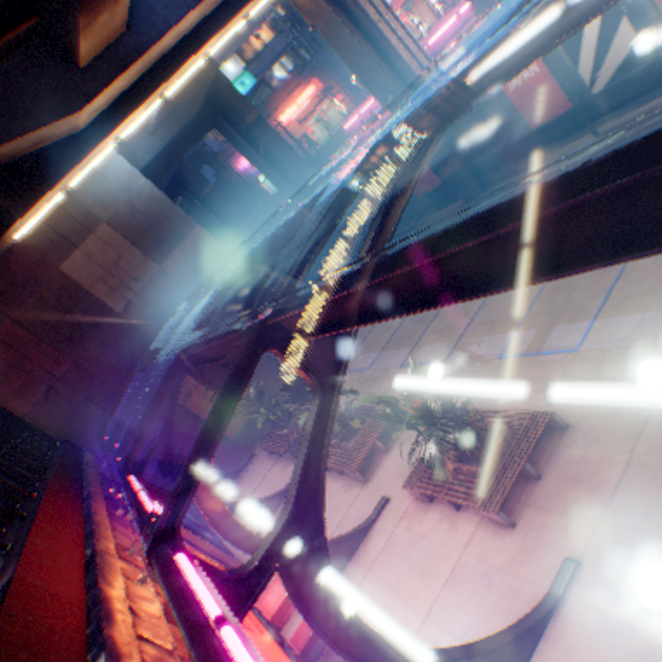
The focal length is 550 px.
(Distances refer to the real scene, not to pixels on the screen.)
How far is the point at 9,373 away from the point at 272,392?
11664 millimetres

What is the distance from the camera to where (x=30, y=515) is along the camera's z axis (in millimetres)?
10535

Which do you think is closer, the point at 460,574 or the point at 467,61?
the point at 467,61

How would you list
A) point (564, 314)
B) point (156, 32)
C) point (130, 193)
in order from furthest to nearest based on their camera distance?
point (130, 193), point (156, 32), point (564, 314)

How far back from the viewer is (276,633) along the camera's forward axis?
1103 centimetres

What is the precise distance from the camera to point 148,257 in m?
29.4

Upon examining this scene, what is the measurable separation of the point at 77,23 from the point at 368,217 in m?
22.1

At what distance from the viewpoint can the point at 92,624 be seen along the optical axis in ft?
19.5

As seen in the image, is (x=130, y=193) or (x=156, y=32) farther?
(x=130, y=193)

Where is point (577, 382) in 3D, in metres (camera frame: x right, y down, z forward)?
(5.87, 1.21, 12.36)

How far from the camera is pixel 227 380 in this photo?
23.1 feet

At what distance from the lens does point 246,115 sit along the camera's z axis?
36.6 meters

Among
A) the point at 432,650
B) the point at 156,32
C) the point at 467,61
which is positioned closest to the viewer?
the point at 432,650

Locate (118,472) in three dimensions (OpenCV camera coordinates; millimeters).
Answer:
(-4630, 3233, 12954)

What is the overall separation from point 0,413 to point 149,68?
32.5m

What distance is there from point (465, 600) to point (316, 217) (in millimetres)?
8054

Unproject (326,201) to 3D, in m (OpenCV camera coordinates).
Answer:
(0.01, -2.19, 10.16)

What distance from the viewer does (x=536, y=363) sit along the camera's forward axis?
14.3 metres

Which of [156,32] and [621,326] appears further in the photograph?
[156,32]

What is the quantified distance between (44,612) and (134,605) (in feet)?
6.53

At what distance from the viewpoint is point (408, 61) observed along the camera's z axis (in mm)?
24813

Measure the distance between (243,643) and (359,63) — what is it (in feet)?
84.2

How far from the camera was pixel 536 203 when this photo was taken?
2.88m
